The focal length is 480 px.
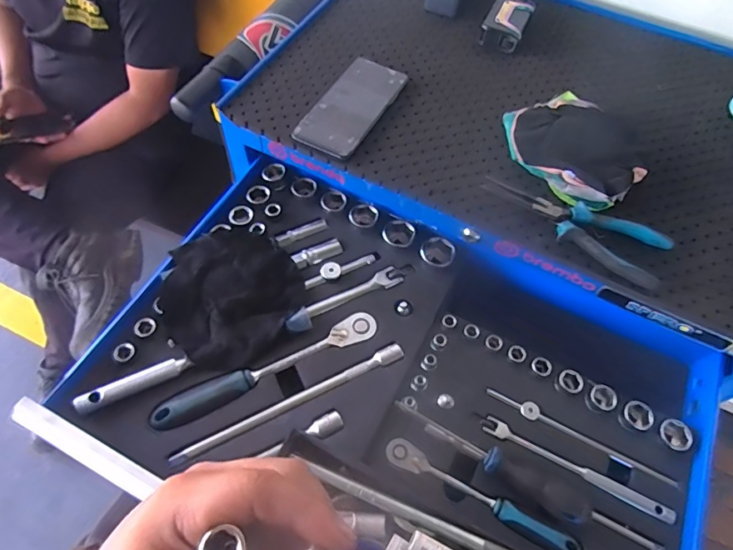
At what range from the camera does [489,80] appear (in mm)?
619

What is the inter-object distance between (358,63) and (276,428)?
44.6cm

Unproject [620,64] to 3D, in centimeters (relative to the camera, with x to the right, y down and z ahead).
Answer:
(33.9, -28.1, 64.2)

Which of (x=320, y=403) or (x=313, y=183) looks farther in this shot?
(x=313, y=183)

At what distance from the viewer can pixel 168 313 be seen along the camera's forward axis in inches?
20.21

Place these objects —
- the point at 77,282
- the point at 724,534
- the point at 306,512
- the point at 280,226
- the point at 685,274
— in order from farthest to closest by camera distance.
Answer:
the point at 724,534, the point at 77,282, the point at 280,226, the point at 685,274, the point at 306,512

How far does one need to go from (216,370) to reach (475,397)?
10.48 inches

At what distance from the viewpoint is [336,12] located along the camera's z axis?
677 millimetres

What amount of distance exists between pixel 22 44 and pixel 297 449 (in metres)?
1.11

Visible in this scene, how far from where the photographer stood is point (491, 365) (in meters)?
0.51

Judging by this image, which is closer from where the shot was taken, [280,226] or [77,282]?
[280,226]

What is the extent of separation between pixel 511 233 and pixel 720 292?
0.684ft

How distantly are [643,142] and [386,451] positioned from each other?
1.505 ft

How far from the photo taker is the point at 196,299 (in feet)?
1.70

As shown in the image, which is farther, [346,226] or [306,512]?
[346,226]

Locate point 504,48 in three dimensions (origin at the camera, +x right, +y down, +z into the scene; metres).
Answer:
(0.183, -0.301, 0.639)

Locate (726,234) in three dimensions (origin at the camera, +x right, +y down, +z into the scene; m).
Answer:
(0.380, -0.043, 0.507)

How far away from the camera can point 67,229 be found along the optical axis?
930 mm

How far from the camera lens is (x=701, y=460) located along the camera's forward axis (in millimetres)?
458

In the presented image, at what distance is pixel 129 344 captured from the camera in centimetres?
49.2

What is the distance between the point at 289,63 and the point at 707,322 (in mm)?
553

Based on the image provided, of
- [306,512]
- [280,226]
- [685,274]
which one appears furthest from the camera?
[280,226]

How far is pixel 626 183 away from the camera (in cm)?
51.3
